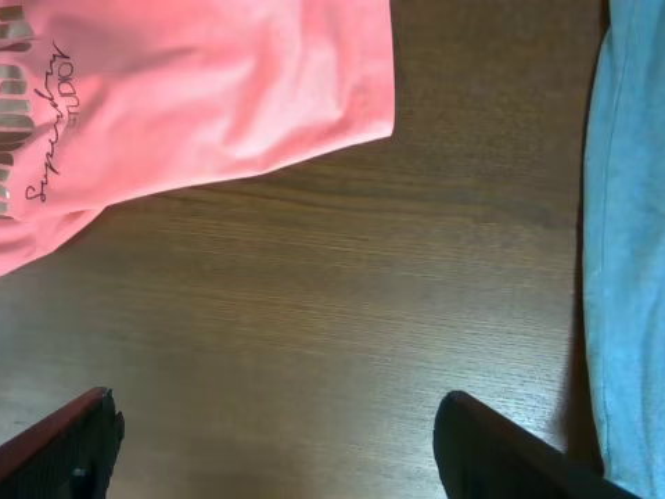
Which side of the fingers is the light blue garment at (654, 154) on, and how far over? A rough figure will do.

224 millimetres to the right.

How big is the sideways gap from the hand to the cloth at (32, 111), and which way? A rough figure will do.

177 millimetres to the left.

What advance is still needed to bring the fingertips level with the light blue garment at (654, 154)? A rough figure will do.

Approximately 194 millimetres.

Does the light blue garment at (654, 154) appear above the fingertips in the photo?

Yes.

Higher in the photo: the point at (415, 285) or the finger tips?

The point at (415, 285).

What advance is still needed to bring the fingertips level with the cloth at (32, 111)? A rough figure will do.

Approximately 259 millimetres.

